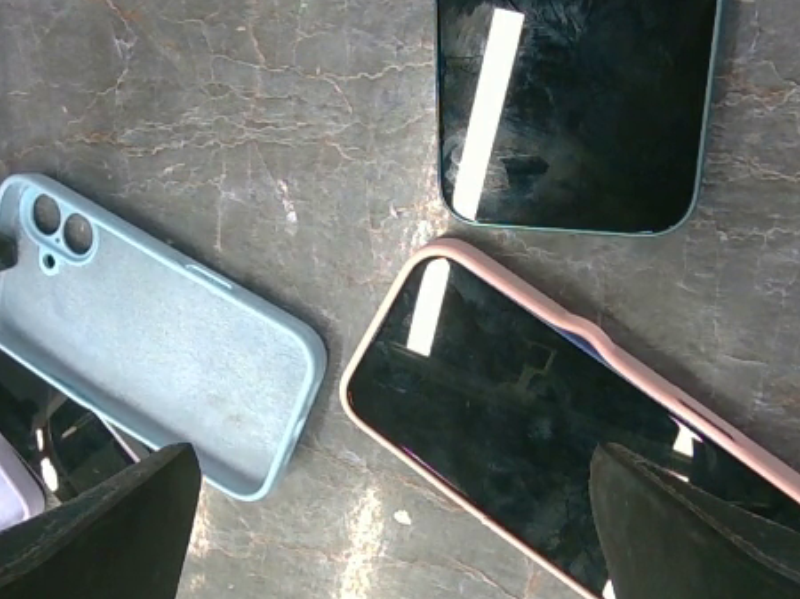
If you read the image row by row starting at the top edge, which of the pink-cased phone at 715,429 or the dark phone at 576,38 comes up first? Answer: the dark phone
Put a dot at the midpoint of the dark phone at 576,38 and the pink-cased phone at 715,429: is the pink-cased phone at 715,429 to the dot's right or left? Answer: right
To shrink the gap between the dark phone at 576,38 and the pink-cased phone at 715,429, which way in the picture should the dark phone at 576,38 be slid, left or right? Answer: right
